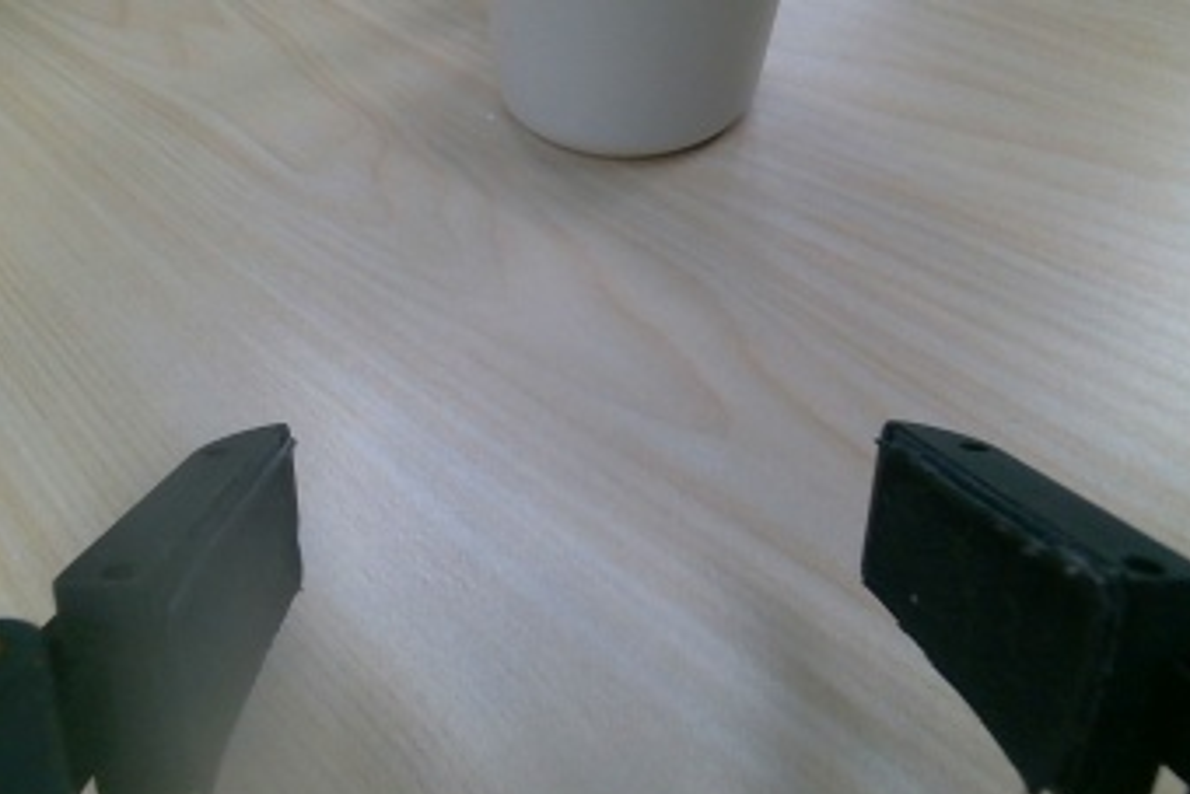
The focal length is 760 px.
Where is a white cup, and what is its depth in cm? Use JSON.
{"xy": [631, 75], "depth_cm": 16.9}
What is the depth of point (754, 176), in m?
0.185
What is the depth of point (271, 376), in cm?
16.0
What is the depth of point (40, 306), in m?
0.178
